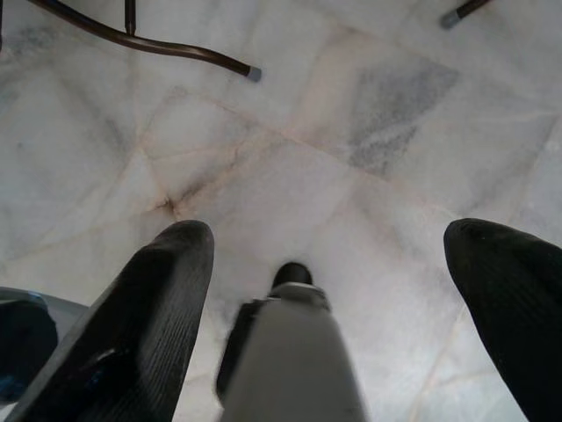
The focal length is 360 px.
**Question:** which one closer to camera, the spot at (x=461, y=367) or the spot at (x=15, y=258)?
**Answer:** the spot at (x=461, y=367)

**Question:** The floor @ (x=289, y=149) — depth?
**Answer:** approx. 26.6 inches

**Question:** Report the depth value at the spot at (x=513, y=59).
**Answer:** approx. 25.7 inches

